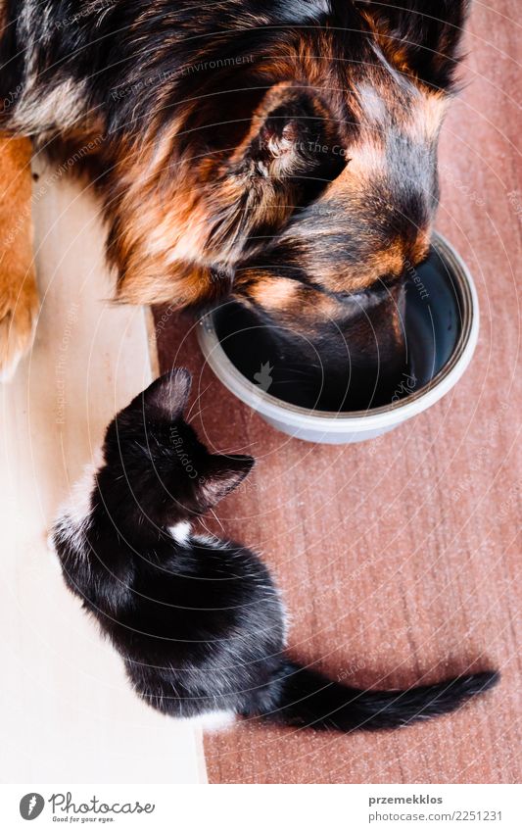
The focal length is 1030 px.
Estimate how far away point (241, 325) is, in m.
0.727
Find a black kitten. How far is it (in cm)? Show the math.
Pixel: (203, 585)
Edge pixels: (97, 471), (344, 730)
Apparent span = √((344 − 97)² + (730 − 471)²) = 358 px
Actual span ≈ 24.3 cm
Depth = focal length × actual span ÷ apparent span = 1030 × 24.3 ÷ 358 = 69.9 cm
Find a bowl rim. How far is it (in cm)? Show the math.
Pixel: (371, 414)
Edge pixels: (238, 398), (477, 335)
Apparent span = √((477 − 238)² + (398 − 335)²) = 247 px
Actual span ≈ 16.8 cm
Depth = focal length × actual span ÷ apparent span = 1030 × 16.8 ÷ 247 = 70.1 cm
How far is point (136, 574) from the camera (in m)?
0.696
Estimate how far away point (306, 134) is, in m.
0.665
